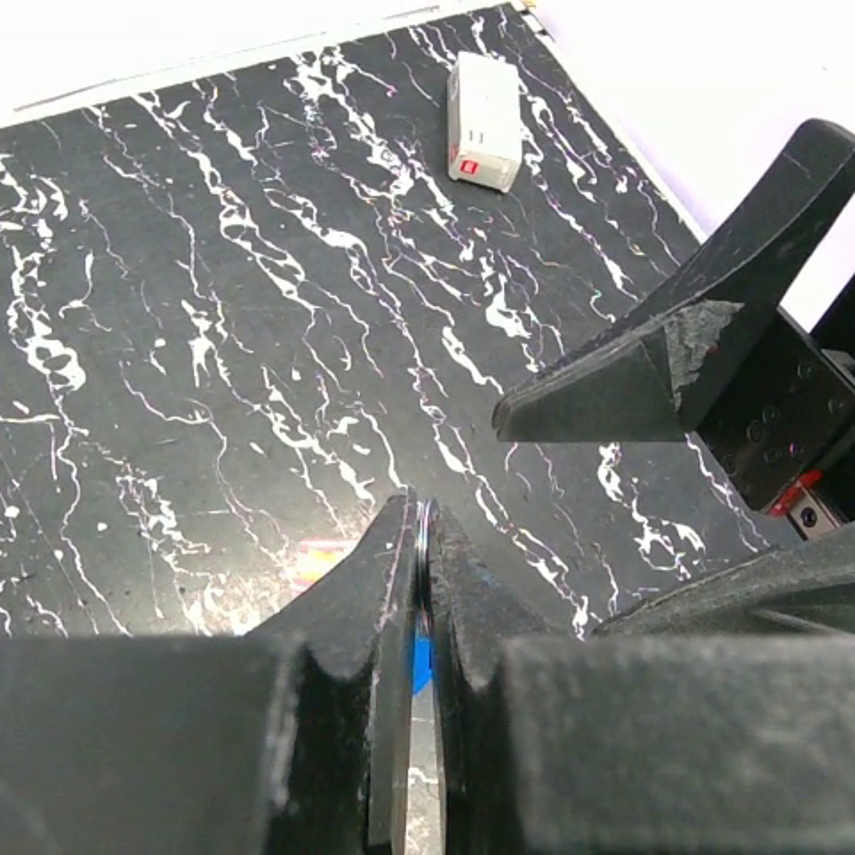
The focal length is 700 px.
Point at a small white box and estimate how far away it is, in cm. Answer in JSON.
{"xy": [485, 123], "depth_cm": 57.4}
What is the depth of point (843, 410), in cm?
18.9
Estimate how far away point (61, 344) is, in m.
0.438
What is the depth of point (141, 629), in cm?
39.4
